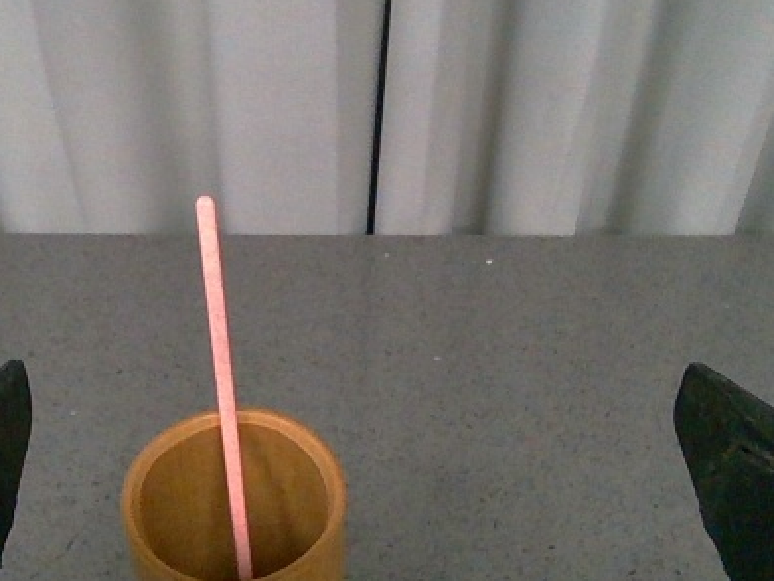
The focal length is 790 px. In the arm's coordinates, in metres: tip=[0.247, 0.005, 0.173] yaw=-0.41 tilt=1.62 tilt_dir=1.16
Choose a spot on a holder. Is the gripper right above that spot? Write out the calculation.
Holder: at (235, 564)
Going straight down, the gripper lands: below the image
Error right in the image ≈ -0.030 m
Error up in the image ≈ 0.153 m
Image right, in the arm's axes = (cos(yaw), sin(yaw)) = (cos(-0.41), sin(-0.41)) = (0.917, -0.399)
Image up, in the arm's axes = (-sin(yaw), cos(yaw)) = (0.399, 0.917)
Move = error right × image right + error up × image up = -0.030 × (0.917, -0.399) + 0.153 × (0.399, 0.917) = (0.034, 0.152) m
New position = tip + move = (0.247, 0.005) + (0.034, 0.152) = (0.281, 0.157) m
Distance to move = √(0.034² + 0.152²) = 0.156 m
Lined up (within 0.02 m)? 0.156 ≥ 0.02, so no
